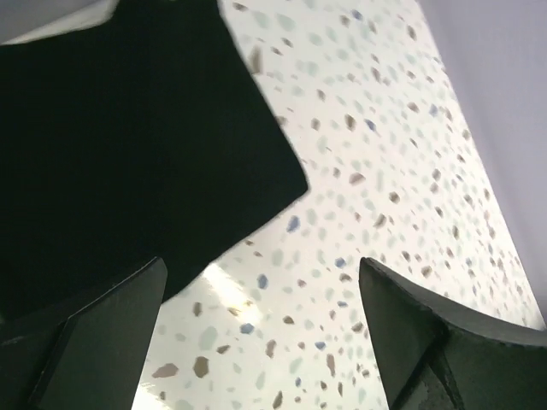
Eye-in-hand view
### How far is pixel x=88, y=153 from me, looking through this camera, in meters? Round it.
It's roughly 0.25 m from the lens.

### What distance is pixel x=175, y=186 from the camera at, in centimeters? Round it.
29 cm or so.

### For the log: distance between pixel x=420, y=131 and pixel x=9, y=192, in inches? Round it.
I'd say 20 in.

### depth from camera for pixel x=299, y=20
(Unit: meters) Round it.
Approximately 0.39 m.

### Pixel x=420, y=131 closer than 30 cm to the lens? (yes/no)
no

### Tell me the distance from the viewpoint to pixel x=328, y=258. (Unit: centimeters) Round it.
Pixel x=328, y=258 sits about 41 cm away.

